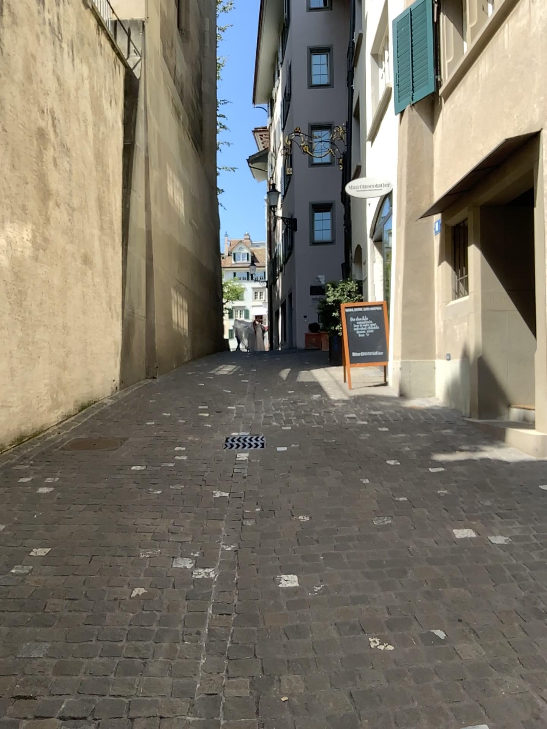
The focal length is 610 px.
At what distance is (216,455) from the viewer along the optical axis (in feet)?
16.0

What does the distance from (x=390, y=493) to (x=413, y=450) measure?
3.31 feet

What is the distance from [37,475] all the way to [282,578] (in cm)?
226

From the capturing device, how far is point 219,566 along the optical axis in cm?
299

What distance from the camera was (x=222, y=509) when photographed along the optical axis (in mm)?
3752

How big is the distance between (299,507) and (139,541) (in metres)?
1.01

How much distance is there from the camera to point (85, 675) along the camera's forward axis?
2150mm

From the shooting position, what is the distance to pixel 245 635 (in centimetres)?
241

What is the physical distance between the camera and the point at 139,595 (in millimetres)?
2689

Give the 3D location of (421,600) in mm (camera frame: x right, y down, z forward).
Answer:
(626, 1017, 2613)

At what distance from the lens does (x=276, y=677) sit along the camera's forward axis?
2.15 metres

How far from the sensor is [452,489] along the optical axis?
155 inches

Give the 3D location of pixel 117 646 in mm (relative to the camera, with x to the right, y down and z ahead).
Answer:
(-595, 1072, 2314)

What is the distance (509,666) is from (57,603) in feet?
5.96

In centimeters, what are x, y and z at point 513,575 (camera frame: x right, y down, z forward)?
(109, 97, 281)

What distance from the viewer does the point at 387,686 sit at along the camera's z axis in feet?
6.83
